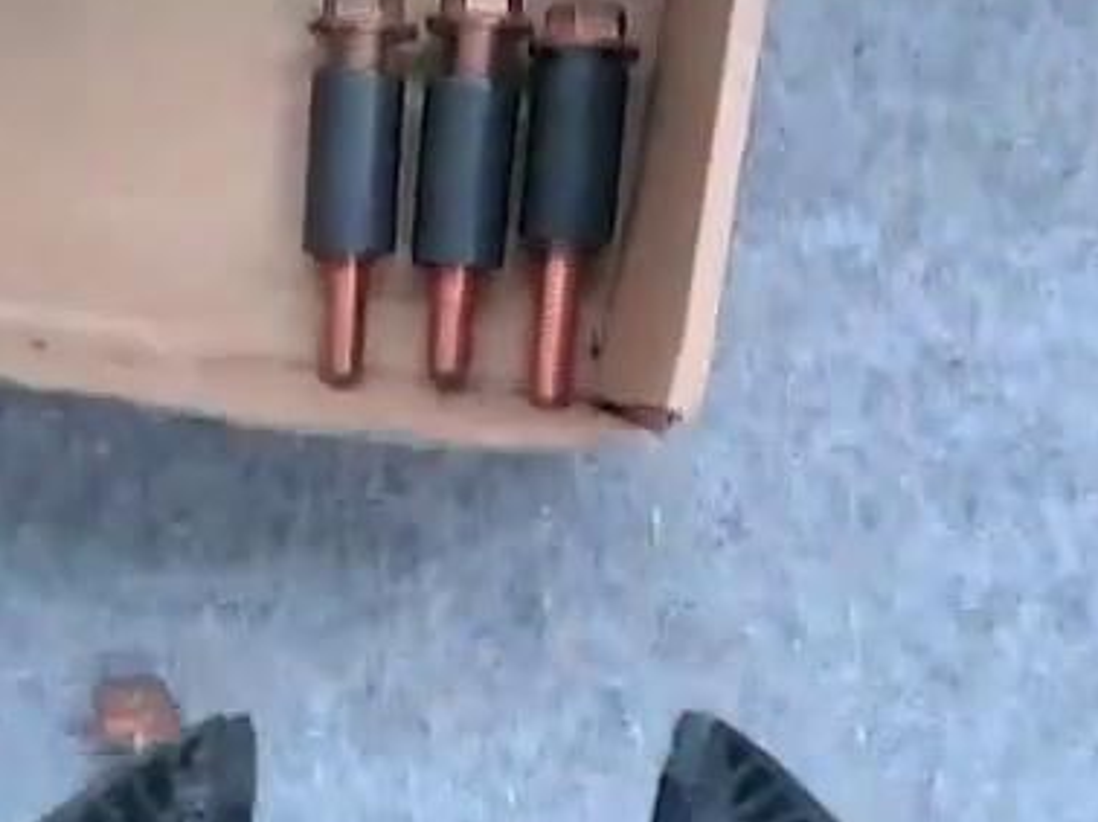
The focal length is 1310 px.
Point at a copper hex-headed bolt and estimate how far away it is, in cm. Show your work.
Position in the image: (358, 108)
Edges: (309, 180), (396, 183)
Size in the image = √((396 - 309)² + (183 - 180)²) = 87 px
True size ≈ 1.6 cm
Distance = focal length × true size / size in the image = 1310 × 1.6 / 87 = 24.1 cm
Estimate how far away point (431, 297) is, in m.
0.26
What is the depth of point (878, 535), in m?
0.26
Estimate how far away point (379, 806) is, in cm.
27.4
